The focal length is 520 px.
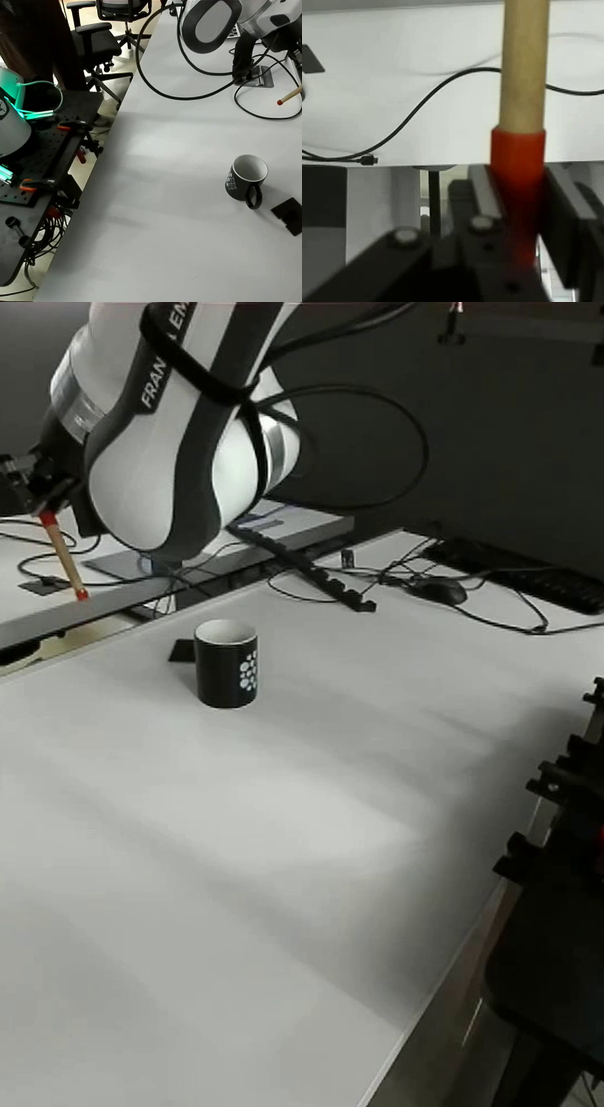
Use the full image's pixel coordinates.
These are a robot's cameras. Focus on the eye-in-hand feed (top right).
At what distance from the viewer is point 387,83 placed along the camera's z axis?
0.673 m

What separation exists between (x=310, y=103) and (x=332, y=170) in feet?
0.582

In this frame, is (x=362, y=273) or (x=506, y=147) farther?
(x=506, y=147)

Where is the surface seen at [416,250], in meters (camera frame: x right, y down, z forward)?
(-0.008, 0.022, 0.117)

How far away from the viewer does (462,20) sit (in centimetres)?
52.8

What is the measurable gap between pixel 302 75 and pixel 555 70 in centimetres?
31.8

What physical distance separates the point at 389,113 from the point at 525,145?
63.2cm

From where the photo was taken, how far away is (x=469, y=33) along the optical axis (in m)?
0.555

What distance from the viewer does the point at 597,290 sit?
116mm

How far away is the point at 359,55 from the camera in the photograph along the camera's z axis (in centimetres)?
59.8

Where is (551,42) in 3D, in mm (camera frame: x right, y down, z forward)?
(109, -121, 581)

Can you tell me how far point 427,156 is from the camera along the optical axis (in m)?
0.989

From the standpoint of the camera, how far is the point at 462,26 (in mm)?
537

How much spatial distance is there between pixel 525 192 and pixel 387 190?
3.588 ft

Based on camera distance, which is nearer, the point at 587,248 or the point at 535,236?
the point at 587,248

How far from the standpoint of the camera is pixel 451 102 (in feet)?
2.406

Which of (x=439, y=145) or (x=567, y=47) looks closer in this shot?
(x=567, y=47)
